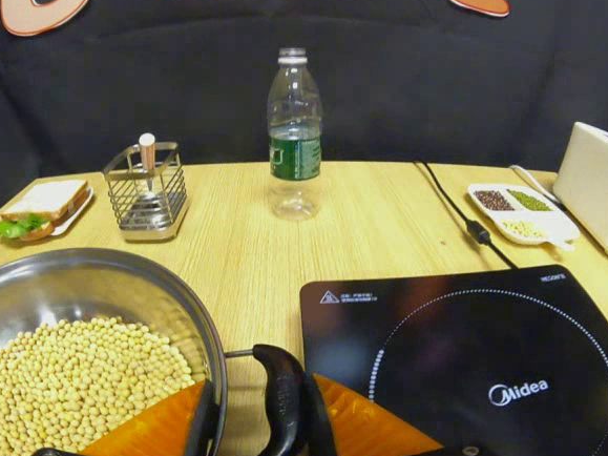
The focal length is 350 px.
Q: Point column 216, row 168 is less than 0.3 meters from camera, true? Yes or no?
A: no
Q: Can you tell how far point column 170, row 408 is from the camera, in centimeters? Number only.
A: 10.7
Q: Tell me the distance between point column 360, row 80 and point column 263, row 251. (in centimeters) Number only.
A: 42.5
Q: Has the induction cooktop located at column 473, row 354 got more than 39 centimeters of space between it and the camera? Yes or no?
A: no
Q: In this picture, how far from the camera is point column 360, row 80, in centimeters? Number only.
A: 56.7
